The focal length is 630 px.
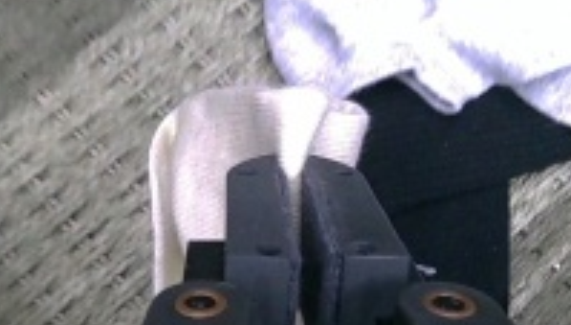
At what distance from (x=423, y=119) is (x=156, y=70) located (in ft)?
0.337

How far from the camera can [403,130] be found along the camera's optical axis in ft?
0.755

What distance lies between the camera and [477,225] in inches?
9.12

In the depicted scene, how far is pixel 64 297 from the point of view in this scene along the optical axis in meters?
0.228

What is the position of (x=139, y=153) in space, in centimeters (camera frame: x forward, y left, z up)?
(23.8, 5.7, 0.3)

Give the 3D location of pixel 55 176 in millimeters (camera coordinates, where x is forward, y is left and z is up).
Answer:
(234, 88, -5)

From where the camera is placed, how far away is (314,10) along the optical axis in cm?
23.0

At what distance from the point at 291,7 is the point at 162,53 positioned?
5.3cm

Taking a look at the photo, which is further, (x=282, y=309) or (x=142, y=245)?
(x=142, y=245)

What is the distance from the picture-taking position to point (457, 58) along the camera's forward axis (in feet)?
0.758

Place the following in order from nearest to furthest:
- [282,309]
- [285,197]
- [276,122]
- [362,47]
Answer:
[282,309], [285,197], [276,122], [362,47]

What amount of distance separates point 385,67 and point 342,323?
0.150m

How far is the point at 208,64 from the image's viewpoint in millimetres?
245

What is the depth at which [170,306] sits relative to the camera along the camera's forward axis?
0.075 metres

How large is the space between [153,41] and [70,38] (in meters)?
0.032

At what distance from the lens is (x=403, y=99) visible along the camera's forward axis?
0.231m

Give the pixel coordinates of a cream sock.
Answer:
[210, 145]

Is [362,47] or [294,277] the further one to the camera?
[362,47]
